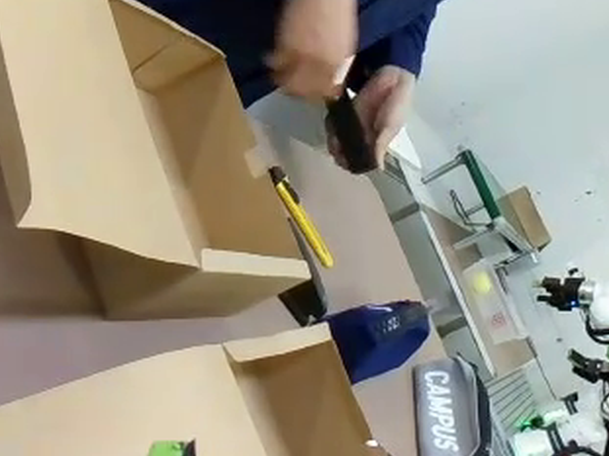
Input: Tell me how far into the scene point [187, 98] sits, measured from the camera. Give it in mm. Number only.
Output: 673
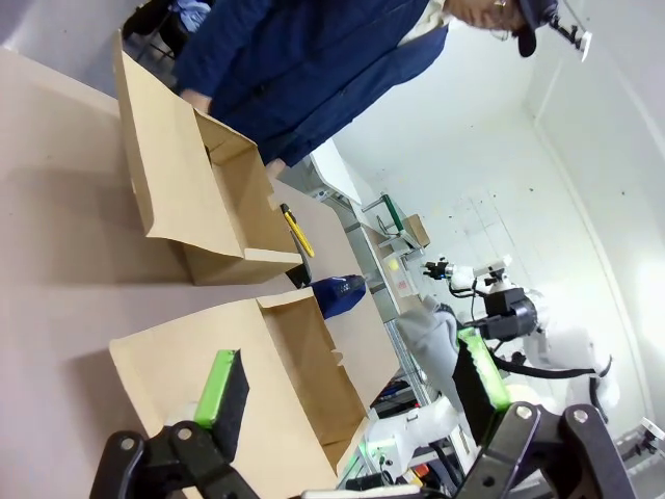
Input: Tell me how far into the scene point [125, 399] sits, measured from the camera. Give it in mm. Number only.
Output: 296
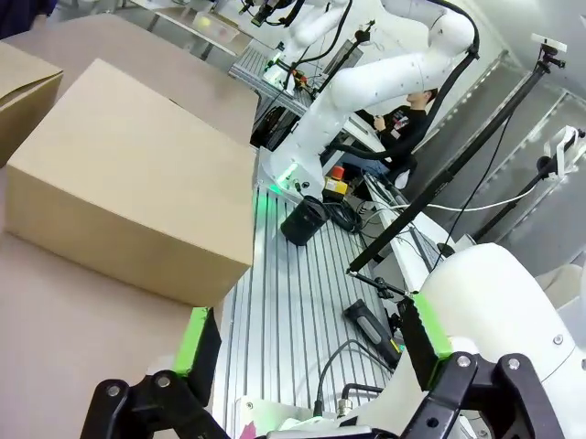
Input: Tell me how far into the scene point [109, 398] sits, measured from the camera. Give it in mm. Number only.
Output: 78
